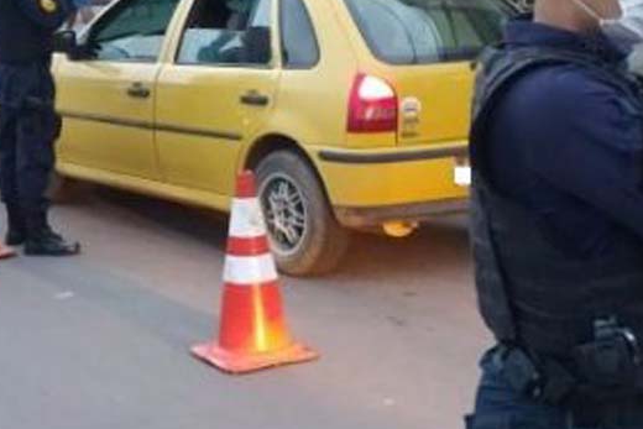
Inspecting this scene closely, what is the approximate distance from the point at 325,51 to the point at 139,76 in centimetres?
139

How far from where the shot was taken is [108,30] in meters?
8.67

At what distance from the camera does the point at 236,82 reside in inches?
300

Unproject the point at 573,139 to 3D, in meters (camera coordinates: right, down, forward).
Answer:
(0.39, -0.12, 2.37)

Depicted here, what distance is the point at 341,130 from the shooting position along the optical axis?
7112 mm

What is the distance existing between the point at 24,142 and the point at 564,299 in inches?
230

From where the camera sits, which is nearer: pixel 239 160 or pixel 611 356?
pixel 611 356

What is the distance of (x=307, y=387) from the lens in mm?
5768

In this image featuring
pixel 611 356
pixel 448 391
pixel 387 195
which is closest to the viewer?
pixel 611 356

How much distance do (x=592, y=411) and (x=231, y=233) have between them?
12.0 ft

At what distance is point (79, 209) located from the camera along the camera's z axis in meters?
9.26

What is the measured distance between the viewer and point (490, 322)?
2613mm

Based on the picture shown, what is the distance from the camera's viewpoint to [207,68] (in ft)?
25.7

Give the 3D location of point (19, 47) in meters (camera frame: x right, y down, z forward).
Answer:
(-1.55, -0.85, 7.85)

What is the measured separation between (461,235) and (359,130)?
1.52 metres

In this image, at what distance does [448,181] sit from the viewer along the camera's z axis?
720 centimetres

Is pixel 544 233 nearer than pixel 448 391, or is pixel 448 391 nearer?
pixel 544 233

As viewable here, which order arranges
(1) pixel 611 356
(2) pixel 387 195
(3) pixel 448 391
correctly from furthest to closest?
(2) pixel 387 195, (3) pixel 448 391, (1) pixel 611 356

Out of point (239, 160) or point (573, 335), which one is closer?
point (573, 335)

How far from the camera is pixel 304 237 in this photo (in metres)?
7.38

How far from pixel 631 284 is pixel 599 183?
0.62 ft

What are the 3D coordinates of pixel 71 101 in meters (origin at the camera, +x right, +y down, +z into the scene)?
(-1.44, -0.65, 8.80)

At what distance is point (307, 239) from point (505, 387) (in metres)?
4.79
